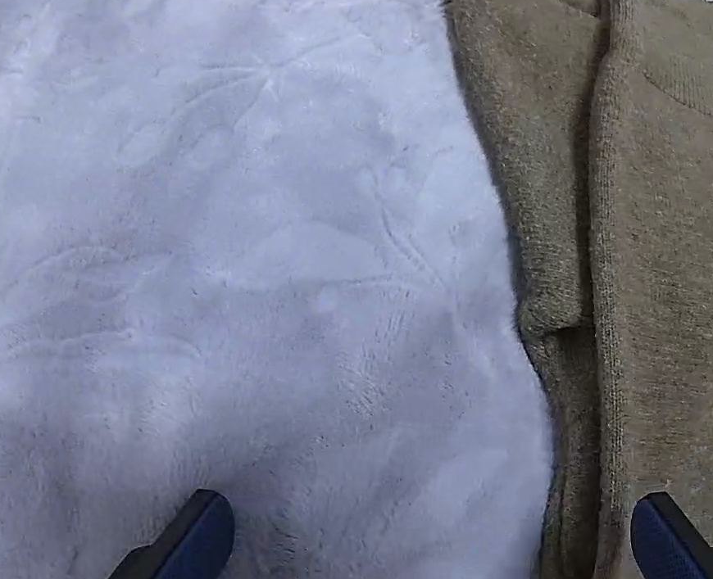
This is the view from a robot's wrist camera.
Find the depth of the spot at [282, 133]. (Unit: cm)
about 14.7 cm
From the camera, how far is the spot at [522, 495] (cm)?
about 13.0 cm
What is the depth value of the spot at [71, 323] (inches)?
about 4.7 in
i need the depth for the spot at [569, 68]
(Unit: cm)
about 17.8 cm
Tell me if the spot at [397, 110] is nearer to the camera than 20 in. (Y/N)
Y
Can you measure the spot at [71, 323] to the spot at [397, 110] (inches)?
about 4.6 in
